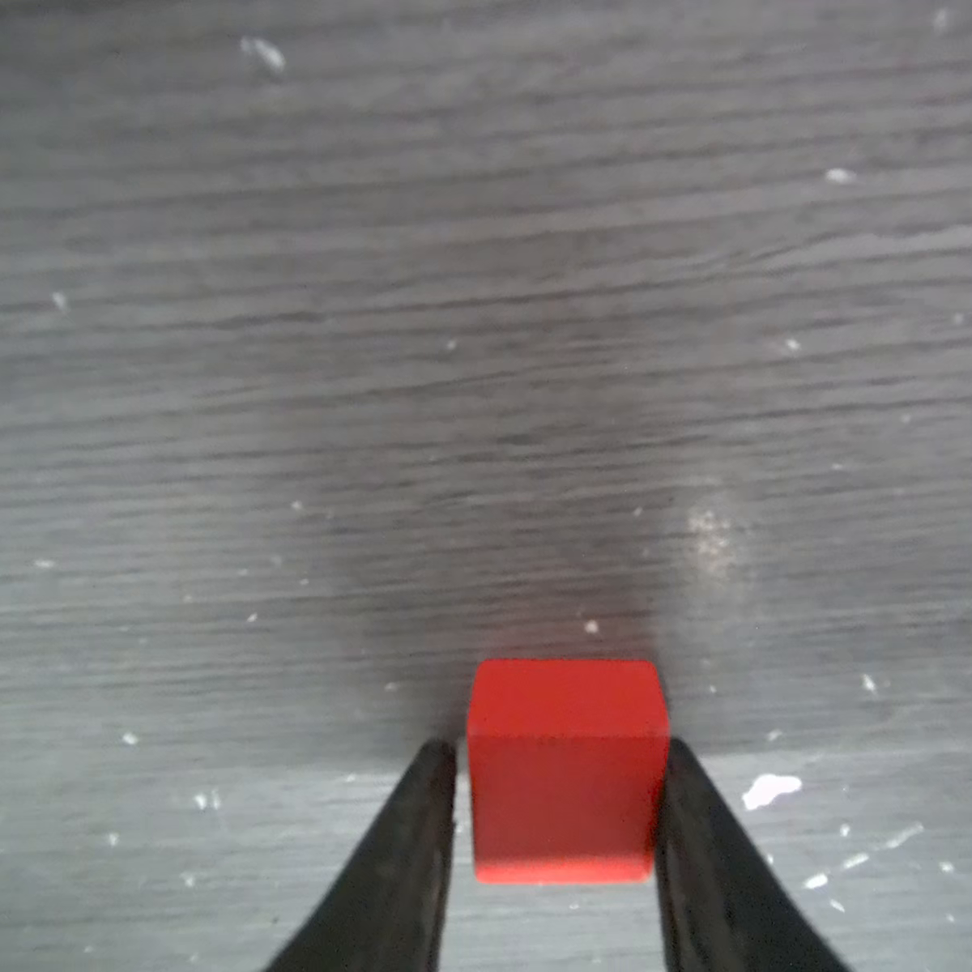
1. Exceeds 70 millimetres in width: the red block seen at (x=569, y=723)?
no
2. The red block seen at (x=569, y=723) — depth, in mm? A rough figure will do.
~79 millimetres
